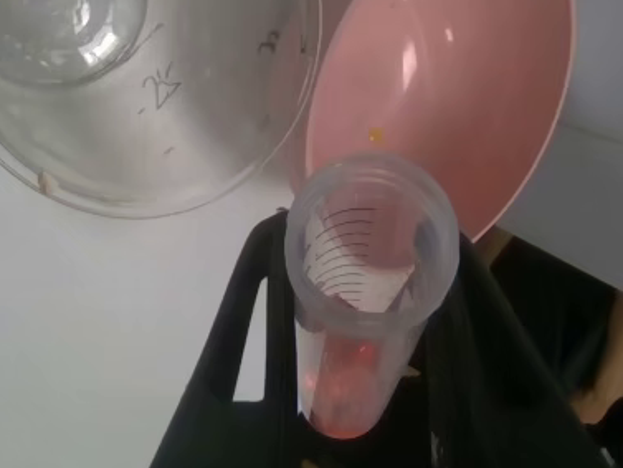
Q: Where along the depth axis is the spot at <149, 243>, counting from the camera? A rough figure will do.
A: Estimated at 0.25 m.
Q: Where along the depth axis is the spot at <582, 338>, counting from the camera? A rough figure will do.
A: Estimated at 0.86 m.
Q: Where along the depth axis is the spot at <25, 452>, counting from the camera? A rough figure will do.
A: Estimated at 0.26 m.
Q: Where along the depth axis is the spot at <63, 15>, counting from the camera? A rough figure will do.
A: Estimated at 0.19 m.
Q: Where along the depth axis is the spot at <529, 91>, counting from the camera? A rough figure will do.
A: Estimated at 0.27 m.
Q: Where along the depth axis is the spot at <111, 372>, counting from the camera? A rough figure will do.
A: Estimated at 0.27 m.
